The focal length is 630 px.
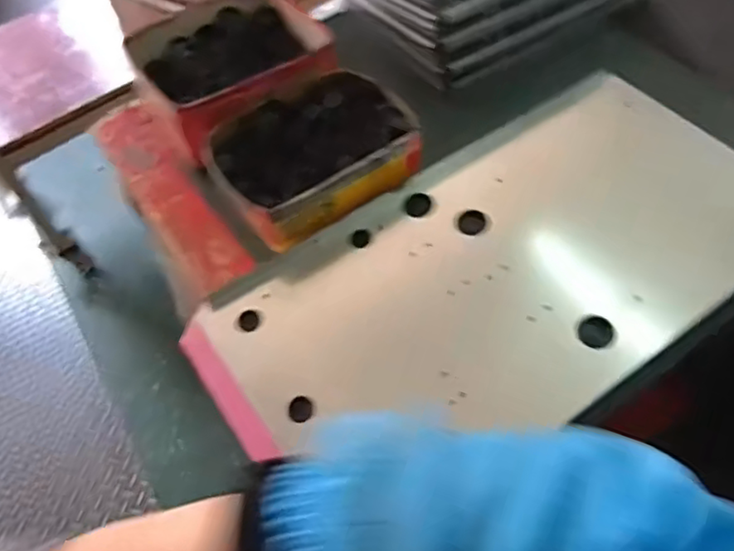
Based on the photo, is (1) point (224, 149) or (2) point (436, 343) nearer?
(2) point (436, 343)

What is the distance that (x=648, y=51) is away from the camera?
3.589 feet

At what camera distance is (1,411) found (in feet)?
5.11

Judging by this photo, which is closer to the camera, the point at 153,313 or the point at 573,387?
the point at 573,387

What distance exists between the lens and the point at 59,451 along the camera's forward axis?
150.2cm

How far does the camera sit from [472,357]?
679 mm

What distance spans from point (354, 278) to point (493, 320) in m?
0.17

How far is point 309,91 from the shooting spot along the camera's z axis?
2.786 feet

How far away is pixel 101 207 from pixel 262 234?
1245mm

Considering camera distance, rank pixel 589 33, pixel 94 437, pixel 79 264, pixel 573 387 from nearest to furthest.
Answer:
1. pixel 573 387
2. pixel 589 33
3. pixel 94 437
4. pixel 79 264

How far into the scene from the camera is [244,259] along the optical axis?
794 millimetres

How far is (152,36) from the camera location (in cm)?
93.8

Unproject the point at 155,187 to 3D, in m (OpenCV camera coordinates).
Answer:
(-0.294, -0.122, 0.887)

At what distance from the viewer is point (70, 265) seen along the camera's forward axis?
177.3 cm

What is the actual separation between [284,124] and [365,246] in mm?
201

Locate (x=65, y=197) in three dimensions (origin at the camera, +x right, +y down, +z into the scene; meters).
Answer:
(-0.901, -0.232, 1.916)

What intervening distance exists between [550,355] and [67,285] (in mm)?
1509

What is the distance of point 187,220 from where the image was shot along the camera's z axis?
0.83 m

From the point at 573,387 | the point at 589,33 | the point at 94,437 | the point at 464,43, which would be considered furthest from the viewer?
the point at 94,437

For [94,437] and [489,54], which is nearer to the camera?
[489,54]

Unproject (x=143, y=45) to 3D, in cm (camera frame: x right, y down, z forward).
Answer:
(-32.5, -33.6, 92.9)

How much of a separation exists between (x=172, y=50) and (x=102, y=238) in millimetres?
1005

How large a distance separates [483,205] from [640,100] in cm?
29.9
